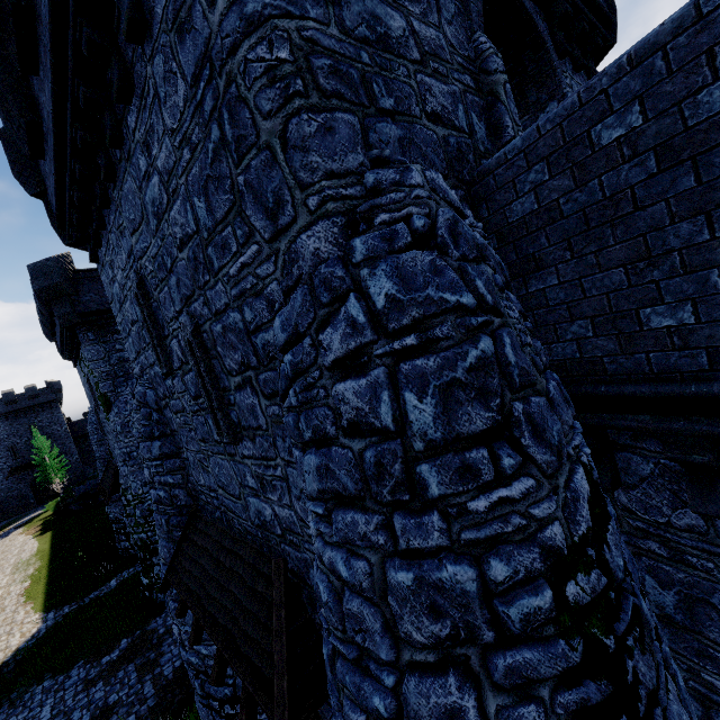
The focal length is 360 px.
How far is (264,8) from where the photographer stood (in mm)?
2766

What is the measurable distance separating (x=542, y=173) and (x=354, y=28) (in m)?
2.12

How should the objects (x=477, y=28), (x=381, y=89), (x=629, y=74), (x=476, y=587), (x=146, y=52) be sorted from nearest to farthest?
(x=476, y=587), (x=629, y=74), (x=381, y=89), (x=146, y=52), (x=477, y=28)

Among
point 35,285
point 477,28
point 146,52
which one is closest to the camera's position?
point 146,52

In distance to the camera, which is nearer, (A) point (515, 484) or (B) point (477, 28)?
(A) point (515, 484)

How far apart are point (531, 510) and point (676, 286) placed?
2008 millimetres

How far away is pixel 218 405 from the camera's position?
17.7 feet

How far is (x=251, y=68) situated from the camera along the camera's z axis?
291 centimetres

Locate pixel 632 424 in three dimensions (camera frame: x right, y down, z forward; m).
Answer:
(2.53, 0.60, 3.34)

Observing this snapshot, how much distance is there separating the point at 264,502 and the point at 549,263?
4815mm

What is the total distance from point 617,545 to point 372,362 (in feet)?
8.23

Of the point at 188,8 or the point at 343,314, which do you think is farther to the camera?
the point at 188,8

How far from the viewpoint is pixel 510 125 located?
4.54m

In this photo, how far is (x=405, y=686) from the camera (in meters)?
2.65

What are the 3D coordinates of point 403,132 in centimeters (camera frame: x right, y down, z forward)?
(41, -215, 340)

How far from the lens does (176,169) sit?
446 centimetres

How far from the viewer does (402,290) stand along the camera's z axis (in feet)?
8.32

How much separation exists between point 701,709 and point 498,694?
12.2ft

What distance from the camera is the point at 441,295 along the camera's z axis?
2.48m

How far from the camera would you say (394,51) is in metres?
3.52

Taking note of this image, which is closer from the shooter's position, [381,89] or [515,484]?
[515,484]

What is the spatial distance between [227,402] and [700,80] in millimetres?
5654

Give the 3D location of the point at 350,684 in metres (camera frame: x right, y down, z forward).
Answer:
(-0.08, 2.78, 3.09)
